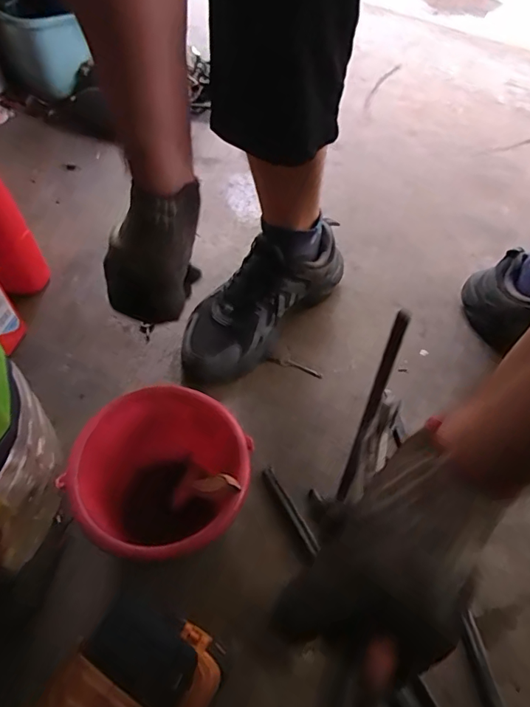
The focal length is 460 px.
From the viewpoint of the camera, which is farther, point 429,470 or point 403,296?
point 403,296

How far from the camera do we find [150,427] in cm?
43.4

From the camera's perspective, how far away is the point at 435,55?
1.30 meters

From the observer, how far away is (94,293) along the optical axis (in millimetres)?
681

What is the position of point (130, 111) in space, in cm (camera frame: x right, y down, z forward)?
(-9.6, -17.2, 32.8)

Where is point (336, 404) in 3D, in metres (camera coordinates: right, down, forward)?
(0.091, 0.064, 0.583)

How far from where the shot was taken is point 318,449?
1.779ft

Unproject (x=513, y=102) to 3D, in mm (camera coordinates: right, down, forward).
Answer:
(607, -614, 1129)

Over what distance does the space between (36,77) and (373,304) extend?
0.88 meters

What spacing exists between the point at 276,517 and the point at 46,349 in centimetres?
37.9

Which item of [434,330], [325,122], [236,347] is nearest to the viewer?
[325,122]

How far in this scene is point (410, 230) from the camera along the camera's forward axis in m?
0.80

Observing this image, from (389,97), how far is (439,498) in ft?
3.57

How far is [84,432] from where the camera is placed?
0.40 metres

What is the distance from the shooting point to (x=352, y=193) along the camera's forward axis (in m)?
0.83

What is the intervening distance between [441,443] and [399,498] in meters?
0.03

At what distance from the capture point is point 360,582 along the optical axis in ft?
0.70

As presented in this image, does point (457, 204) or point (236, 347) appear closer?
point (236, 347)

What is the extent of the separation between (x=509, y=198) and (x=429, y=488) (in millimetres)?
805

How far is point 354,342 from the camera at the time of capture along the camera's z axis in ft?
2.11

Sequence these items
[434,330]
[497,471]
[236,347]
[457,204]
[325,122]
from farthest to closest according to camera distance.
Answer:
[457,204]
[434,330]
[236,347]
[325,122]
[497,471]

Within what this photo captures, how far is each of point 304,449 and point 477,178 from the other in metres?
0.66

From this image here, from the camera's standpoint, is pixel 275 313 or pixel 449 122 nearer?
pixel 275 313
